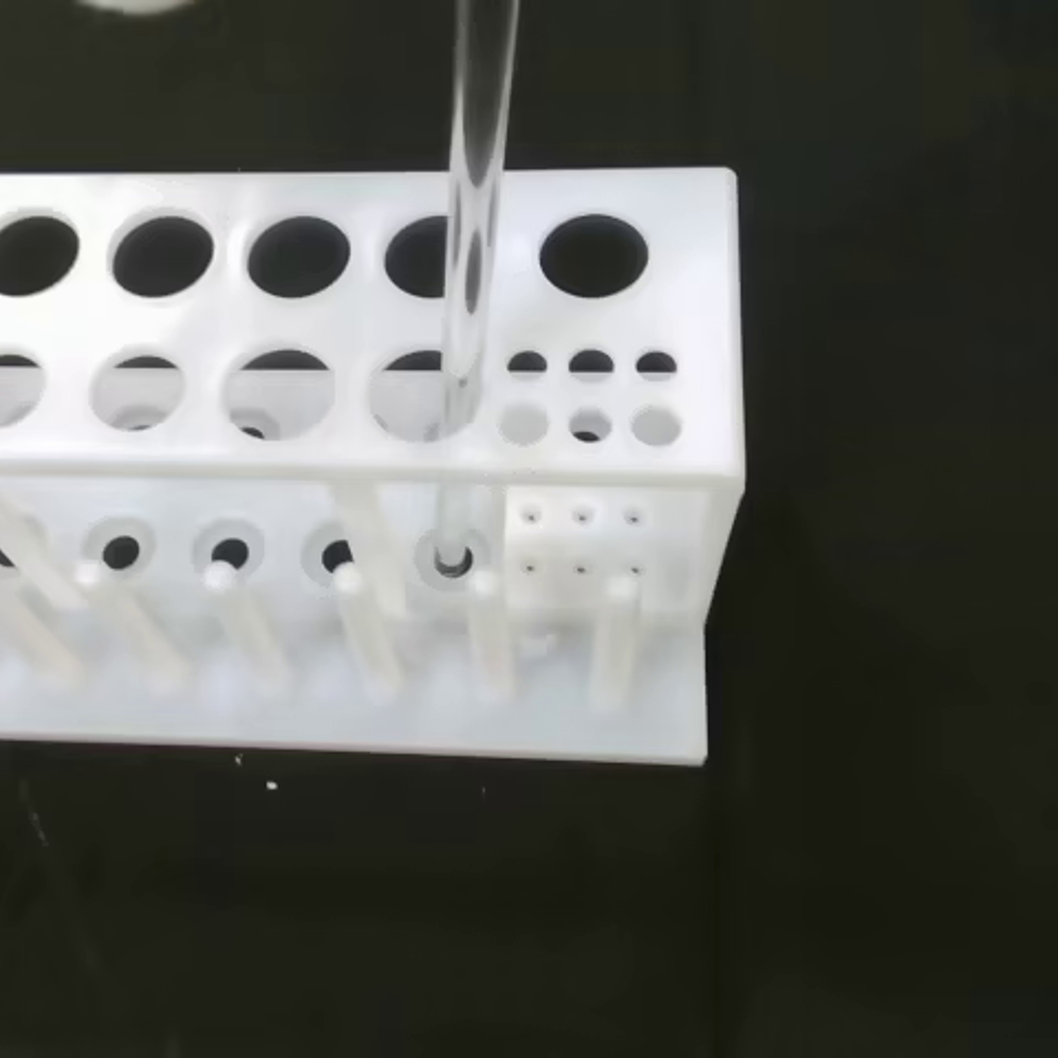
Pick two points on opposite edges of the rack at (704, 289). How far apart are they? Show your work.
Real size ≈ 13.2 cm
Edges: (222, 175), (222, 746)
Size in the image = 746 - 175 = 571 px
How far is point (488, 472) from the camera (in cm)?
25.0
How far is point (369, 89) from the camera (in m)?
0.410
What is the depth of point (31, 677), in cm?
33.3
